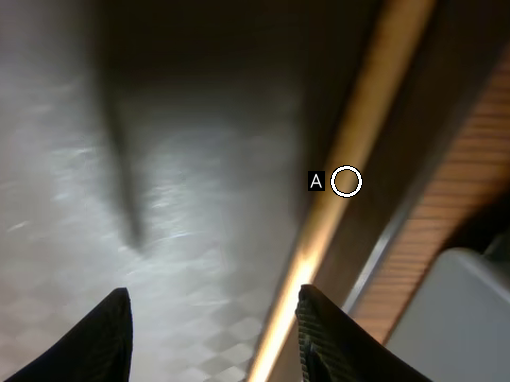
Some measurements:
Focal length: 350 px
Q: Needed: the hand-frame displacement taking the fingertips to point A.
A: Right 3.9 cm; up 3.1 cm; forward 2.2 cm
